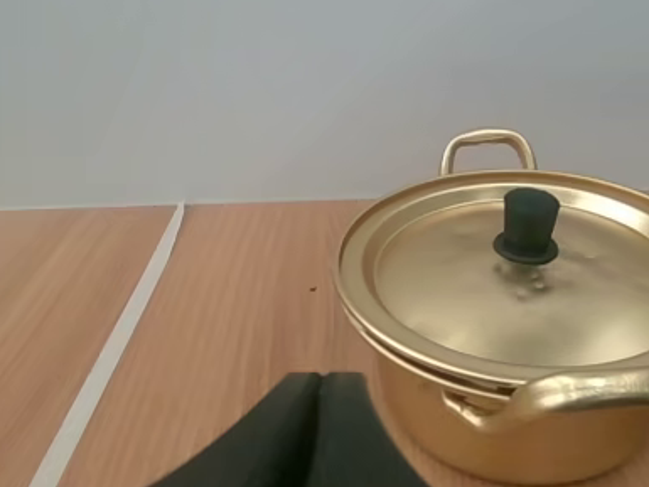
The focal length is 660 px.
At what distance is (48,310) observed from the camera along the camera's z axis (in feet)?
1.327

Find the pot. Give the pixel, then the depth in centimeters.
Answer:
(535, 391), 19.3 centimeters

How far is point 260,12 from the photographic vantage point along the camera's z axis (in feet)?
1.418

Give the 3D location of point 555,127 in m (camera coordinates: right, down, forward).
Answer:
(0.166, -0.084, 0.458)

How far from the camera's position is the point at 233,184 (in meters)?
0.501

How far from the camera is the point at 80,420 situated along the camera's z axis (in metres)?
0.322

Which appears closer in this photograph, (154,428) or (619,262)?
(619,262)

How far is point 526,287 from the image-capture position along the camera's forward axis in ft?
0.838

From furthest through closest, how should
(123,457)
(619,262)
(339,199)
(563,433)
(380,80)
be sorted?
(339,199) > (380,80) > (123,457) > (619,262) > (563,433)

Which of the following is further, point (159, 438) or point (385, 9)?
point (385, 9)

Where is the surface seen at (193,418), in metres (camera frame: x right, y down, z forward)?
(-0.061, 0.082, 0.316)

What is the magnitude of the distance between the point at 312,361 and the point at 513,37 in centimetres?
25.3

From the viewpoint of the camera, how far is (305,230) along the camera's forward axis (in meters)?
0.464

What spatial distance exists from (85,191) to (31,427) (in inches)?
9.23

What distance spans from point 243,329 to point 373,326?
0.140 m

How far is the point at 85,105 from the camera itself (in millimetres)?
477

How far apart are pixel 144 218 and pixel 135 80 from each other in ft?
0.325

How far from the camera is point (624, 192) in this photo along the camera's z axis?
1.046 feet
